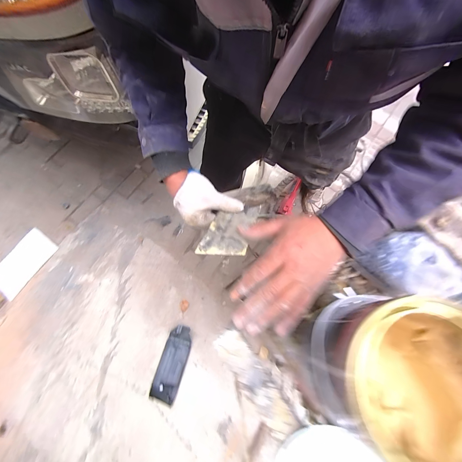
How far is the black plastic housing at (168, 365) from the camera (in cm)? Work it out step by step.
Endpoints: (186, 326), (160, 401)
True span: about 36.3 cm
Apparent span = sqrt((186 - 160)^2 + (401 - 326)^2) = 79 px
Focal length: about 230 px
Depth = focal length * true span / apparent span = 230 * 36.3 / 79 = 105.7 cm
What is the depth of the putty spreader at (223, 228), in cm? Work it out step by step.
Endpoints: (195, 253), (258, 207)
True span: about 13.2 cm
Apparent span = sqrt((258 - 195)^2 + (253 - 207)^2) = 78 px
Depth = focal length * true span / apparent span = 230 * 13.2 / 78 = 38.9 cm
